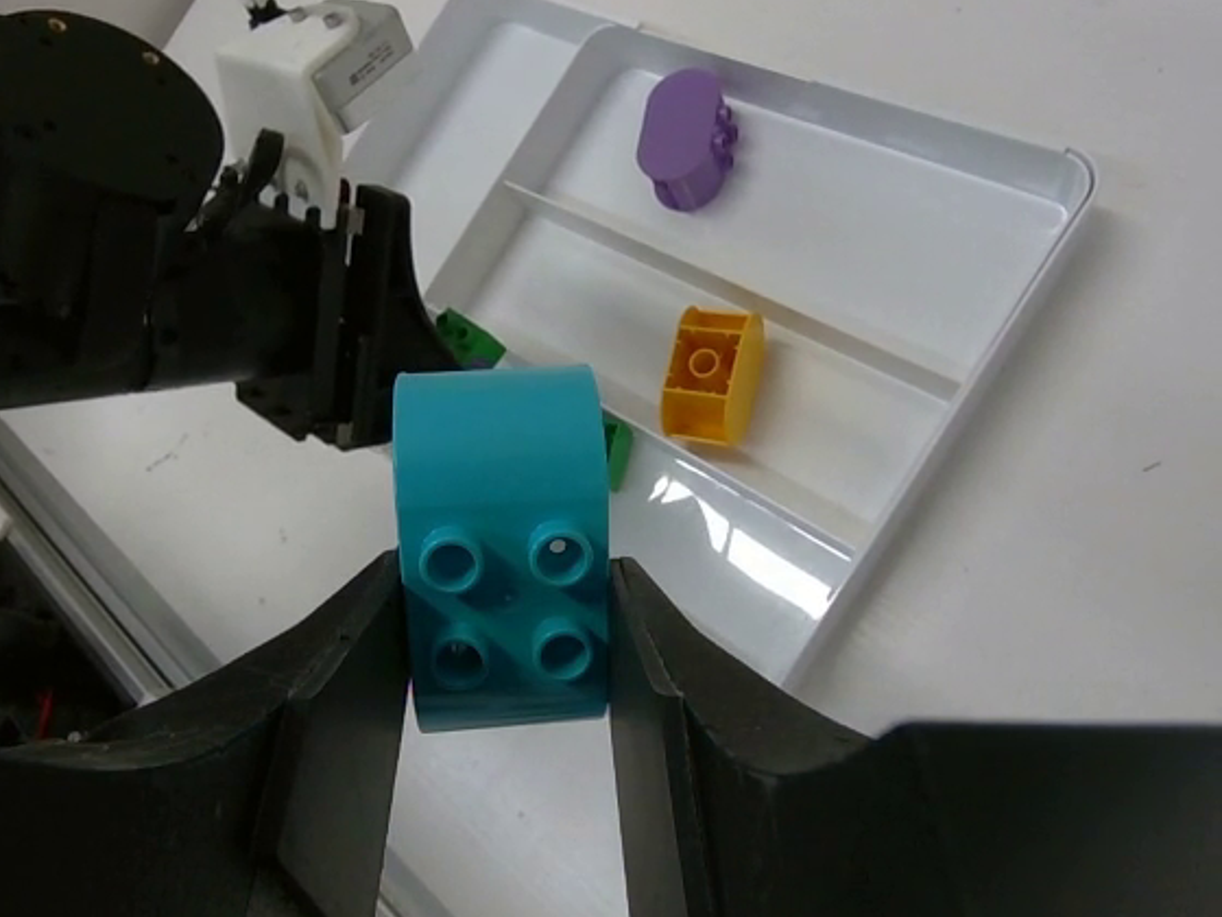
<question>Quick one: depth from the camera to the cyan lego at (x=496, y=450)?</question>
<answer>It's roughly 12.9 cm from the lens.</answer>
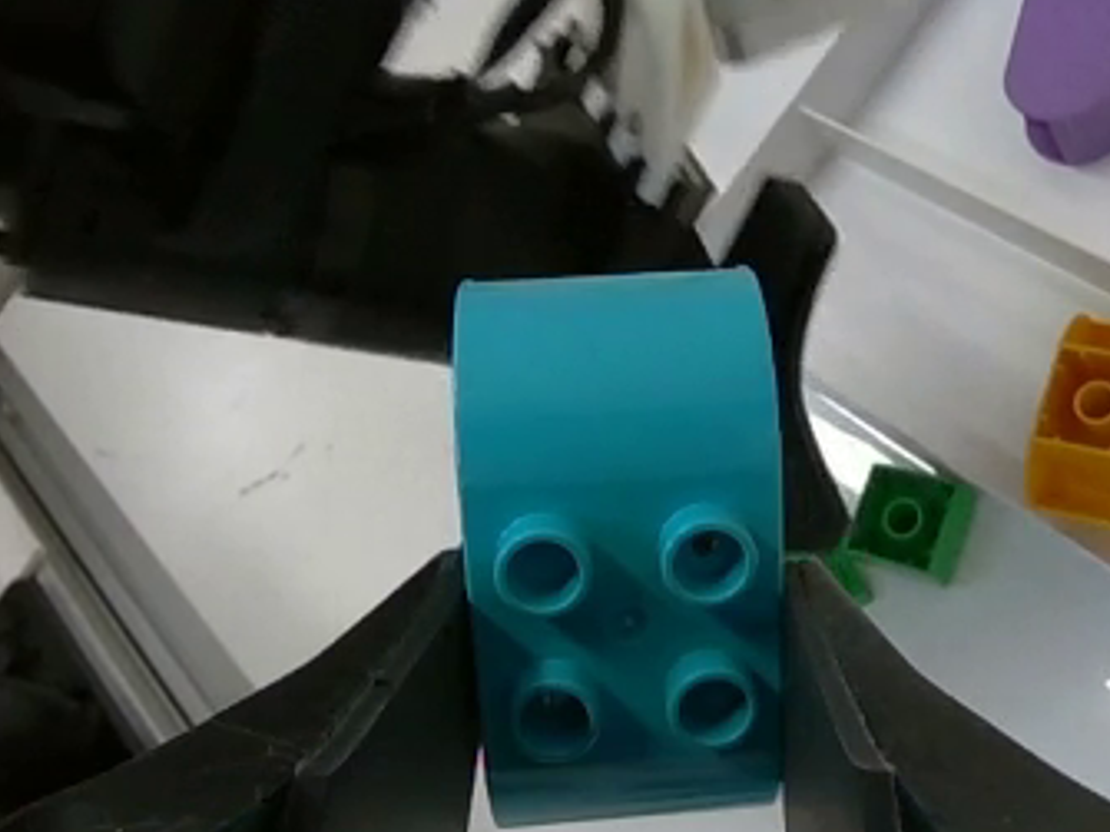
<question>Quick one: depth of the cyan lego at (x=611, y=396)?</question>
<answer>It's roughly 12.8 cm from the lens.</answer>
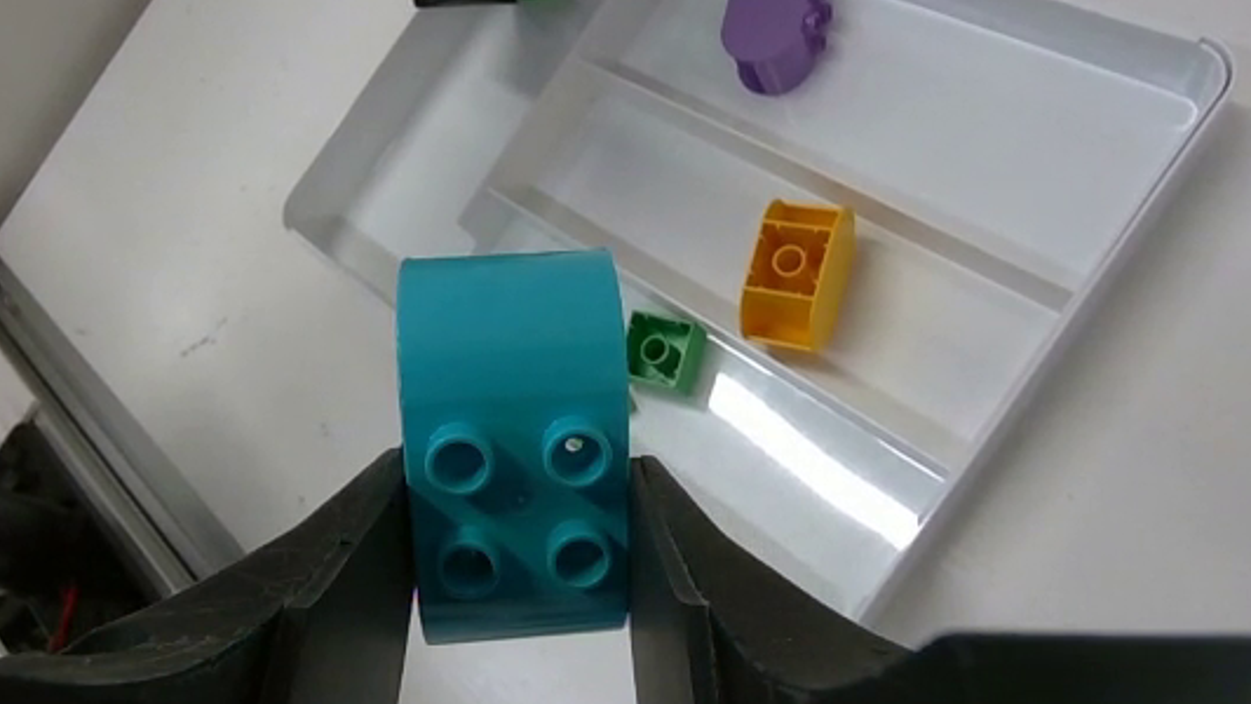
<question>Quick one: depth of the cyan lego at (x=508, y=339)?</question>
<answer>It's roughly 12.9 cm from the lens.</answer>
